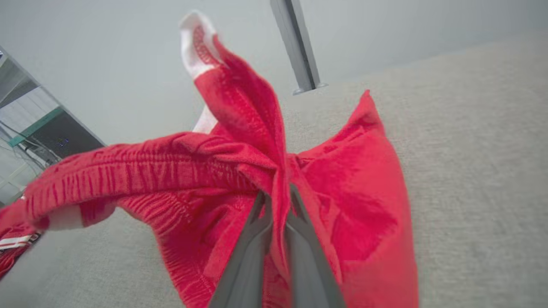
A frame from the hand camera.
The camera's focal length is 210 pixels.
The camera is 13.6 centimeters above the tabletop.
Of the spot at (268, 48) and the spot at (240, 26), the spot at (240, 26) is higher.
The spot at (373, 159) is 2.0 centimeters above the tabletop.
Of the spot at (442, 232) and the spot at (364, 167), the spot at (364, 167) is higher.
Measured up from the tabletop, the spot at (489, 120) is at 0.0 centimeters.
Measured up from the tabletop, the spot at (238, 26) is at 9.3 centimeters.
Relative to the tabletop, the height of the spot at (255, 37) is 5.3 centimeters.
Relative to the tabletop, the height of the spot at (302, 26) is 3.2 centimeters.
